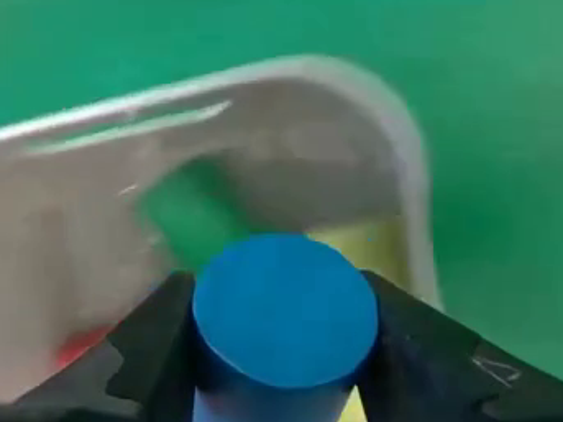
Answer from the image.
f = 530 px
Q: Determine whether the point at x=112, y=176 or the blue cylinder block at x=284, y=316 is closer to the camera.
A: The blue cylinder block at x=284, y=316
Q: Judging from the image, how far is the blue cylinder block at x=284, y=316 from the point at x=112, y=176?
A: Approximately 12.6 cm
Q: Work out how far the point at x=54, y=184 is from the camera's viewpoint.
A: Approximately 19.2 cm
Q: Please determine how far apart the point at x=204, y=69 and the point at x=463, y=184 are.
A: Approximately 9.4 cm
Q: Calculate the distance from the point at x=238, y=189 to the point at x=41, y=76.
A: Approximately 9.0 cm
Q: Who's closer to the camera, the point at x=204, y=69 or the point at x=197, y=298?
A: The point at x=197, y=298
Q: Need depth of the point at x=463, y=184 from the camera.
A: Approximately 17.3 cm
